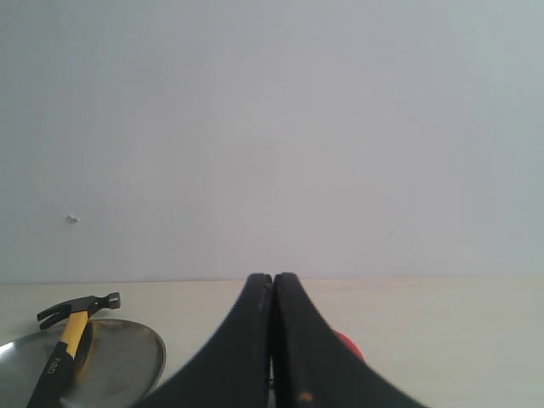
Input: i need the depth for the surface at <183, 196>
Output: 68.4 centimeters.
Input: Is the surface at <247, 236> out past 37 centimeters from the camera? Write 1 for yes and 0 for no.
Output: 1
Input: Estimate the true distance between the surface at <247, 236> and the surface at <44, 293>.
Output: 36.7 centimeters.
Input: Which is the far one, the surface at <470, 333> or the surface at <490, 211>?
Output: The surface at <490, 211>.
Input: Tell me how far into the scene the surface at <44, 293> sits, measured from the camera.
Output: 72.8 centimeters.
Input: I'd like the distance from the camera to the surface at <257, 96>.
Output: 62.3 centimeters.
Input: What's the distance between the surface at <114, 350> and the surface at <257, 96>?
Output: 39.9 centimeters.
